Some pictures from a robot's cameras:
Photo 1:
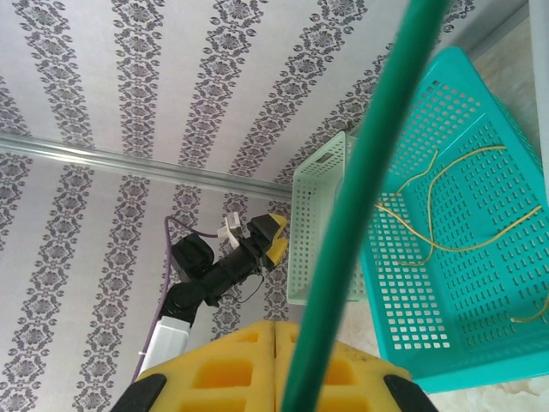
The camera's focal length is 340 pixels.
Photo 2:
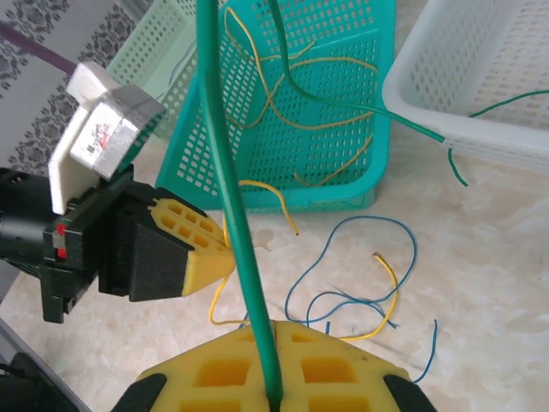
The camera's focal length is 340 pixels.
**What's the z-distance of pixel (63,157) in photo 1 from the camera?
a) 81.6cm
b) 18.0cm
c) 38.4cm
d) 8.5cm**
a) 81.6cm

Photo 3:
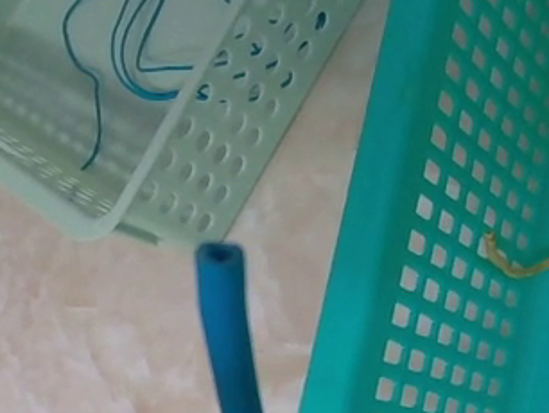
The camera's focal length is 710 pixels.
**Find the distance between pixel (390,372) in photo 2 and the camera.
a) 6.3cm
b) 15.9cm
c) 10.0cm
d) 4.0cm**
a) 6.3cm

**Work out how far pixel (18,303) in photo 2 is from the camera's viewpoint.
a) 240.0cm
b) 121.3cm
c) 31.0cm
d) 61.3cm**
d) 61.3cm

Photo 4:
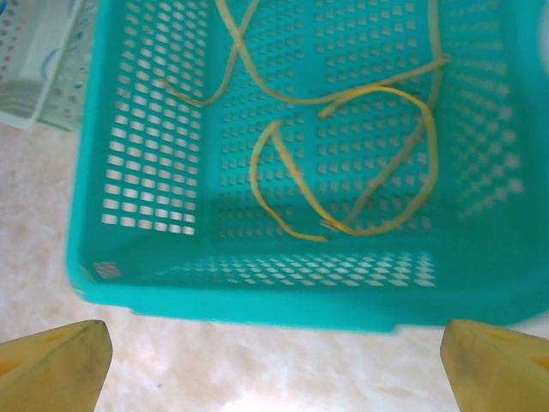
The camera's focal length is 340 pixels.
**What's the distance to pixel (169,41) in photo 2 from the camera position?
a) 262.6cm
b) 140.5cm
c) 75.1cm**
c) 75.1cm

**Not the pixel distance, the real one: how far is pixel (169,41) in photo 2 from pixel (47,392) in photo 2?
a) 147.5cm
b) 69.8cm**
b) 69.8cm

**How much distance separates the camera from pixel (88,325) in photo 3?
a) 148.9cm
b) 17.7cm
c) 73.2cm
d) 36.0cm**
d) 36.0cm

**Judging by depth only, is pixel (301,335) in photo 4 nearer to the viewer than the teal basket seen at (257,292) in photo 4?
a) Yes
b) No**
b) No

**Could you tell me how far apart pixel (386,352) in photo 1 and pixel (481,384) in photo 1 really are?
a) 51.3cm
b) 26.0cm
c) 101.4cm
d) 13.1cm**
d) 13.1cm

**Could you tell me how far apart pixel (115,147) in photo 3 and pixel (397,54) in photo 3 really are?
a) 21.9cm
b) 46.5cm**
a) 21.9cm

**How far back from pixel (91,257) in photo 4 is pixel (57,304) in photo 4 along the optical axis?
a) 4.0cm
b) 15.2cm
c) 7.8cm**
b) 15.2cm

